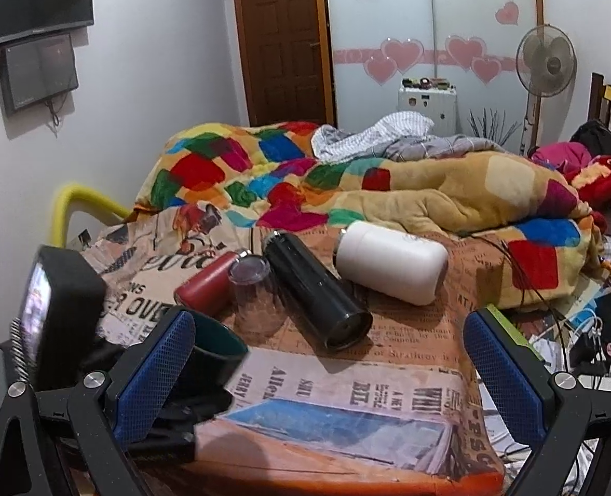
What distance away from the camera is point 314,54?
7.926ft

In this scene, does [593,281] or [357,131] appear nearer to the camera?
[593,281]

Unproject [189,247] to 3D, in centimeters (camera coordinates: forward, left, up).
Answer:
(68.9, 26.0, -0.2)

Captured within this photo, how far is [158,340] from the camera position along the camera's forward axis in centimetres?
9.6

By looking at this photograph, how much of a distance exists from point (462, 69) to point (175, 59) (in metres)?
1.987

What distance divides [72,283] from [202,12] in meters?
2.785

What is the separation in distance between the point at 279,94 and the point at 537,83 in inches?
86.48

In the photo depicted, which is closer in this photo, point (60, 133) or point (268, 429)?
point (268, 429)

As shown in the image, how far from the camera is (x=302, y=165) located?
0.993 metres

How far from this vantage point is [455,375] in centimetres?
31.2

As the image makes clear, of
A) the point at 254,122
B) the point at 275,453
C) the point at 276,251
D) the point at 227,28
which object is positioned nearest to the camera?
the point at 275,453

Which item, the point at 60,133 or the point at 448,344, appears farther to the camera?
the point at 60,133

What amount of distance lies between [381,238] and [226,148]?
0.794 m

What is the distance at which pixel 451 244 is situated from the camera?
0.611 metres

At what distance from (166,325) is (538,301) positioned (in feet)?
2.112

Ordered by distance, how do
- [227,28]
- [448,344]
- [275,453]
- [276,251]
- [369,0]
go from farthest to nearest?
[227,28] > [369,0] > [276,251] > [448,344] > [275,453]

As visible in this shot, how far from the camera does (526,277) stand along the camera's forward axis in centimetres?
52.0

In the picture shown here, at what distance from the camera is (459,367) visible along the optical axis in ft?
1.057

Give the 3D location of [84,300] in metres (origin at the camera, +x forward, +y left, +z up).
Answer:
(0.119, 0.100, -0.026)

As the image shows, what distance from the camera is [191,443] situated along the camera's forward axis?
0.147 meters

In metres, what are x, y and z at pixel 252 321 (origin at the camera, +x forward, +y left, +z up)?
(0.396, 0.068, -0.094)

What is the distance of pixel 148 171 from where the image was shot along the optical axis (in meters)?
1.795

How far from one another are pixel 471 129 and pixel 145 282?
2173mm
